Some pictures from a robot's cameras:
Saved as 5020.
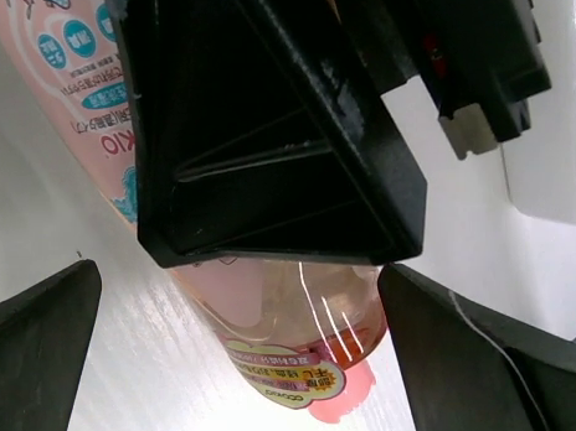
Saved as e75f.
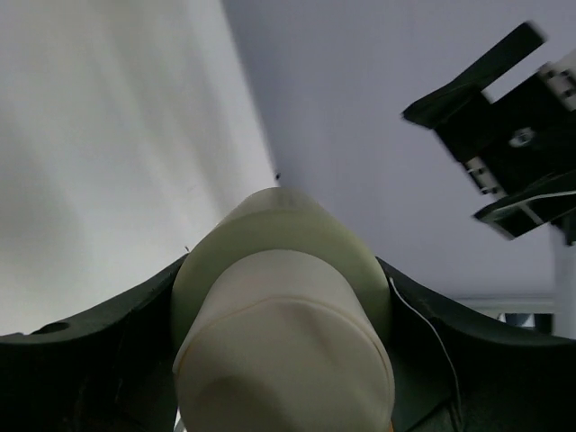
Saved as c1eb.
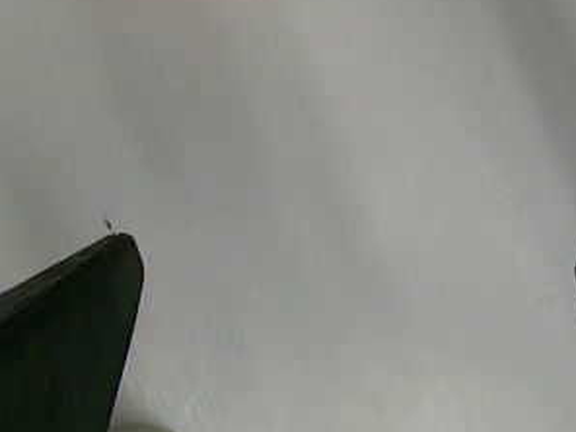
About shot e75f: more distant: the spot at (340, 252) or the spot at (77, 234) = spot at (77, 234)
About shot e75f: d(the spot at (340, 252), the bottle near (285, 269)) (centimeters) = 2.3
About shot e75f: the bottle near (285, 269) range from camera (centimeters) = 8.6
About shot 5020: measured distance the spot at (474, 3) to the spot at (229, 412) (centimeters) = 18.7
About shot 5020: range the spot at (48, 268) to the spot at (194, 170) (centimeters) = 9.1
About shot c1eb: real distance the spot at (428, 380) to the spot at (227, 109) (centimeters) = 17.6
